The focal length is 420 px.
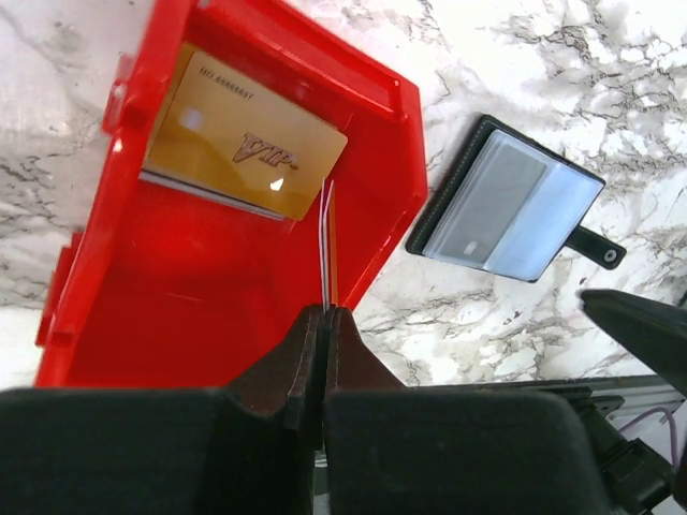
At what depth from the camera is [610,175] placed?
0.35 metres

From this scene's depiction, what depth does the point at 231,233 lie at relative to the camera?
24.6 centimetres

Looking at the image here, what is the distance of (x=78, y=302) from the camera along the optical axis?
14.5cm

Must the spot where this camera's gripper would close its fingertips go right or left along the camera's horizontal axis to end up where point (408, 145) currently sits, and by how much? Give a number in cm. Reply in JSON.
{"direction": "right", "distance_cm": 3.4}

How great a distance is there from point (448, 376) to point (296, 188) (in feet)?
0.91

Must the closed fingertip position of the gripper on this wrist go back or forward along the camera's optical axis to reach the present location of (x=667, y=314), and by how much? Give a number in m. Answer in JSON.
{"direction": "back", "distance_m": 0.025}

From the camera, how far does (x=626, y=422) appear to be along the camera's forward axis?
69.9cm

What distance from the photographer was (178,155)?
191 mm

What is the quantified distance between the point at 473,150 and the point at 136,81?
20.8 cm

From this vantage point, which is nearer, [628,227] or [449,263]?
[449,263]

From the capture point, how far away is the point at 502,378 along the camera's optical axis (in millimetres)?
465

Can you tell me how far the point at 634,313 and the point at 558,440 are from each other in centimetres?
12.0

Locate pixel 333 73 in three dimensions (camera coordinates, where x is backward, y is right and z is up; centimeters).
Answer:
(-17.5, -0.6, 7.9)

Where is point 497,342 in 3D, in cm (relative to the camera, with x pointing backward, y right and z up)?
(-42.2, 15.1, -8.1)

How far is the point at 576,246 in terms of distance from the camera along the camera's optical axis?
36.2 cm

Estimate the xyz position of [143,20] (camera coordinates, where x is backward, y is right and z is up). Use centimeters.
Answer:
(-17.8, -8.7, 10.4)

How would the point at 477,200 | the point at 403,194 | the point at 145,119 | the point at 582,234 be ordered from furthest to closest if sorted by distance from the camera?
the point at 582,234 → the point at 477,200 → the point at 403,194 → the point at 145,119

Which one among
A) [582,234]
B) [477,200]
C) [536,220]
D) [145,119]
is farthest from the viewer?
[582,234]

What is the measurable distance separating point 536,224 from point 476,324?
4.34 inches

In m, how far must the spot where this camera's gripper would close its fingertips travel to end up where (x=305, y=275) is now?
0.10

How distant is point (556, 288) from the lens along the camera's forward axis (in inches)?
16.12

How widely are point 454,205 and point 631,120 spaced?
16.9cm

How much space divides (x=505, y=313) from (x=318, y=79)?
30.5cm

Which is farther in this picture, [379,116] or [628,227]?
[628,227]

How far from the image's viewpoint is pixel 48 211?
0.20 meters

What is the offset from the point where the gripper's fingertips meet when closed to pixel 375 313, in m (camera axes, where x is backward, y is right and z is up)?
(-0.182, 0.029, -0.021)
